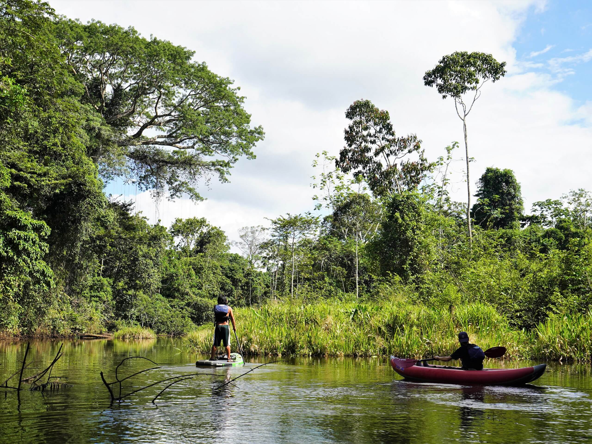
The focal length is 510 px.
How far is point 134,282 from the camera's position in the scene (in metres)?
40.5

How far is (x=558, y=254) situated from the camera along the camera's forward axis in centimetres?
2012

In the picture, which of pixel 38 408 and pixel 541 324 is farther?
pixel 541 324

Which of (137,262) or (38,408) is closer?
(38,408)

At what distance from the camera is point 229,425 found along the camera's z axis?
6.25 m

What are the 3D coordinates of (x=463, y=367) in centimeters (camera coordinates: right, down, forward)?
(335, 290, 1024)

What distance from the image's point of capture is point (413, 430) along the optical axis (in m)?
6.05

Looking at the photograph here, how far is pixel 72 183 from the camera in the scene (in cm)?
2583

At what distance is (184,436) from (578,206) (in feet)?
150

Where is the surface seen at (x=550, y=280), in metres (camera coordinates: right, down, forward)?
(9.69, 2.23, 19.53)

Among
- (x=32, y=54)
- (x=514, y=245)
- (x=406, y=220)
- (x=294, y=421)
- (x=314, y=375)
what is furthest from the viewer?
(x=514, y=245)

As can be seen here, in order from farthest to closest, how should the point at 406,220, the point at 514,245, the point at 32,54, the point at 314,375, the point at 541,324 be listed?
1. the point at 514,245
2. the point at 406,220
3. the point at 32,54
4. the point at 541,324
5. the point at 314,375

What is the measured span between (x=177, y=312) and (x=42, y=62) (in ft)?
86.2

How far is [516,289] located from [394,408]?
573 inches

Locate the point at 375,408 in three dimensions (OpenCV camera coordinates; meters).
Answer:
(1.16, 2.74, 7.54)

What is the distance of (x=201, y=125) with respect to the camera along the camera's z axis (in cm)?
3259

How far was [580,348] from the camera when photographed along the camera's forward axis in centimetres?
1523

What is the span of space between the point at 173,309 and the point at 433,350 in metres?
32.5

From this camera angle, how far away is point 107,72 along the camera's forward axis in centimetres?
3077

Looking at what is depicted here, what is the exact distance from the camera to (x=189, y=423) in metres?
6.36

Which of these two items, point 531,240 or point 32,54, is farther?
point 531,240

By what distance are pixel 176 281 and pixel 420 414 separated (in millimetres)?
41133

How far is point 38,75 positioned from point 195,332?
1339 cm
